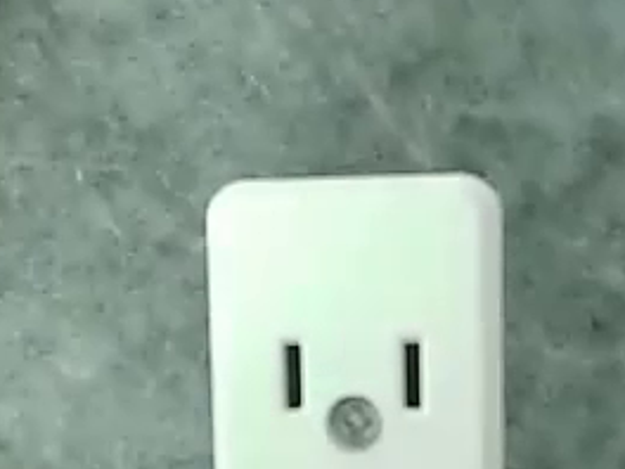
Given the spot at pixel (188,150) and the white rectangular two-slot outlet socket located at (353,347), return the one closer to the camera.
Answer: The white rectangular two-slot outlet socket located at (353,347)
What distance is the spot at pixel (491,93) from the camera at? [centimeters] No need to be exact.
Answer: 15 cm
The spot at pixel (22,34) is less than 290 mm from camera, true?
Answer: Yep
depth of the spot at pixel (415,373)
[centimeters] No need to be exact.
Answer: 11 cm
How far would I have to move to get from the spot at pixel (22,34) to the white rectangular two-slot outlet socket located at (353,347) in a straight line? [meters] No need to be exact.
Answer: 0.08 m
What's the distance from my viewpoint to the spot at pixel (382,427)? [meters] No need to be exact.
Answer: 0.11 m
